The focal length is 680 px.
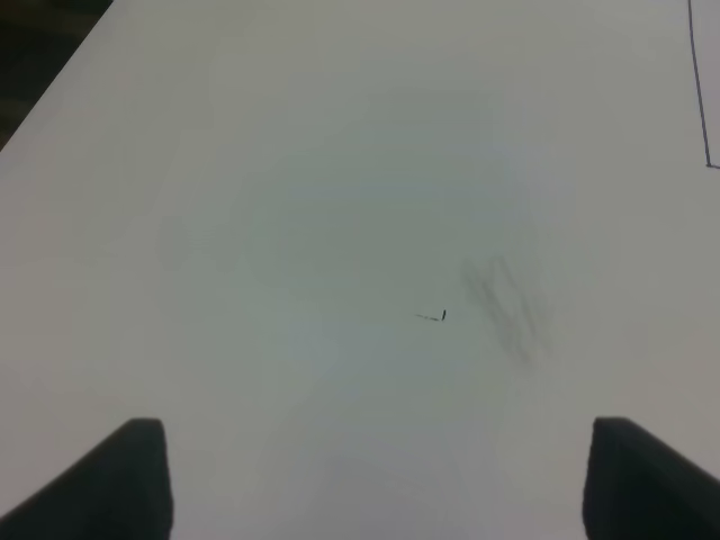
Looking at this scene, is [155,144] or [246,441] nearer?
[246,441]

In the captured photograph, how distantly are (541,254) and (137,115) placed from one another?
11.95 inches

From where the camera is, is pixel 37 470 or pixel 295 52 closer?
pixel 37 470

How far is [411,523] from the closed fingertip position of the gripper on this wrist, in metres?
0.26

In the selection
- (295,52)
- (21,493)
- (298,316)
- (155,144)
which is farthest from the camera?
(295,52)

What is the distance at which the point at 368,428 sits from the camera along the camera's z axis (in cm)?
39.0

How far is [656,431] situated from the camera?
15.66 inches

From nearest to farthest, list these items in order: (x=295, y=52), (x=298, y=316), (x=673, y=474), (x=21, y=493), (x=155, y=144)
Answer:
(x=673, y=474) → (x=21, y=493) → (x=298, y=316) → (x=155, y=144) → (x=295, y=52)

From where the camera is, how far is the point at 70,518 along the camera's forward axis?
3.42 inches

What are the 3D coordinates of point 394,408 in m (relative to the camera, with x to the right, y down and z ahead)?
(0.017, 0.078, 0.396)

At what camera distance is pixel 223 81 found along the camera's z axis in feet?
1.71

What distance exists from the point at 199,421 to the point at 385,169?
21.6 cm

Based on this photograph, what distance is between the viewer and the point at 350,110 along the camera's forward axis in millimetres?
514

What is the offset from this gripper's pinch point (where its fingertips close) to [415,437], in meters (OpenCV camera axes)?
(0.025, 0.063, 0.265)

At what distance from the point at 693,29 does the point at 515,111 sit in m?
0.20

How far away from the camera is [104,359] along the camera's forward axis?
0.40m

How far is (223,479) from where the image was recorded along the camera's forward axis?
36.8cm

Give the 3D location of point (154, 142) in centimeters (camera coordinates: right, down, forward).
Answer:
(-15.0, -9.4, 48.7)

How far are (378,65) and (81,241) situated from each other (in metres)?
0.26

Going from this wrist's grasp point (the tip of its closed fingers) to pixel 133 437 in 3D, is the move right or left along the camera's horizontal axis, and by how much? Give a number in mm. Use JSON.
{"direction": "left", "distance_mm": 40}

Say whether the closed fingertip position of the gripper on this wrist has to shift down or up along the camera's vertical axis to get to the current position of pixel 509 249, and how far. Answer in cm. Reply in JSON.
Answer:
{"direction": "up", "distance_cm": 4.7}

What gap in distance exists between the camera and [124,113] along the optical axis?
499 millimetres

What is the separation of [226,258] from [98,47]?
0.726 feet

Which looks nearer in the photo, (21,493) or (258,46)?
(21,493)

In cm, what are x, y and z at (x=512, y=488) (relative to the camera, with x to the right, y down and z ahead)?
(8.1, 11.8, 37.7)

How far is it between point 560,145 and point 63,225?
0.35 meters

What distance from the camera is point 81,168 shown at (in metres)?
0.47
